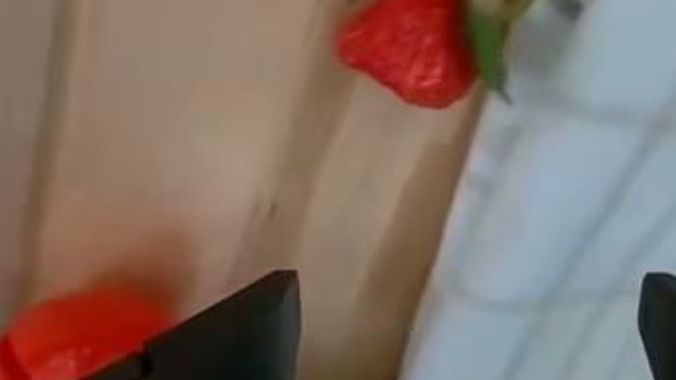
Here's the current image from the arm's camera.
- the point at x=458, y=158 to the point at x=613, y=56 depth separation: 47mm
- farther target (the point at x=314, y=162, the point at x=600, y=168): the point at x=314, y=162
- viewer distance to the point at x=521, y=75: 177mm
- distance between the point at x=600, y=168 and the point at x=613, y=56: 29mm
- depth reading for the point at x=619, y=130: 155mm
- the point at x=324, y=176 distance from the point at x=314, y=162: 6mm
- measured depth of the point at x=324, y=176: 193mm
